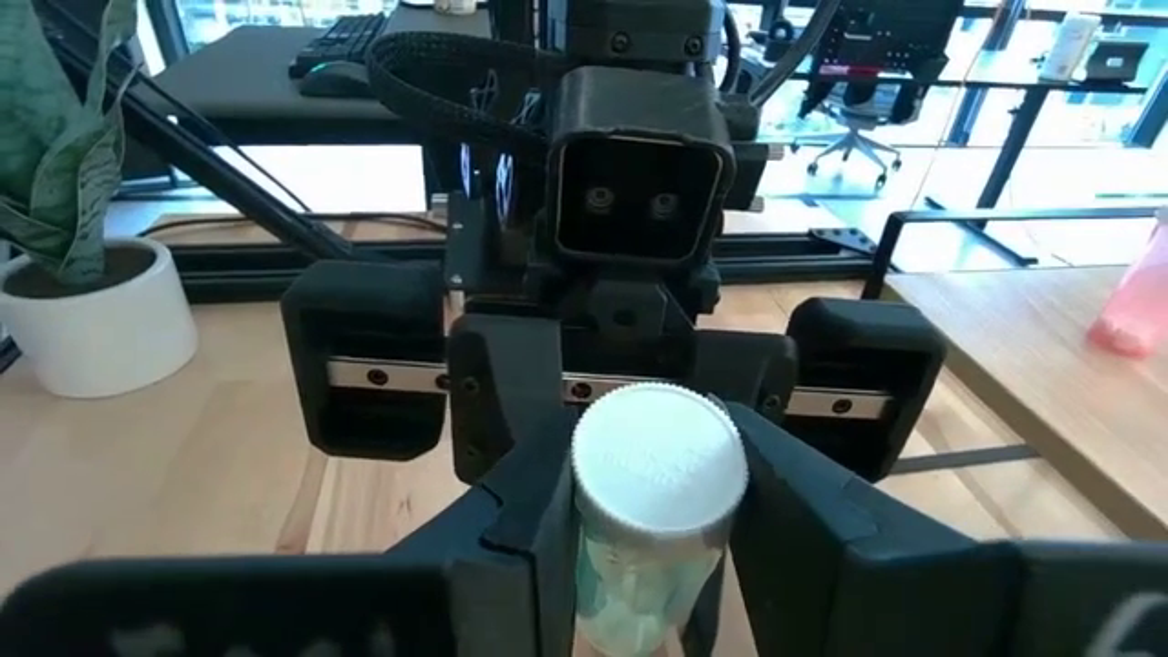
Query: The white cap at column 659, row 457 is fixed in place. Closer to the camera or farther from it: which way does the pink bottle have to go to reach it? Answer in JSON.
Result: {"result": "closer"}
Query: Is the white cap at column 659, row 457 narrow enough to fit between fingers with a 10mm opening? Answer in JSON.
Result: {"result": false}
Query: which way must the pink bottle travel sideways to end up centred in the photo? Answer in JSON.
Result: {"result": "left"}
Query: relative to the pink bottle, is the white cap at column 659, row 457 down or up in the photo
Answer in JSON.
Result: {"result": "down"}
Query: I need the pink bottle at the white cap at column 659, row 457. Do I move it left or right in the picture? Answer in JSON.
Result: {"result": "left"}
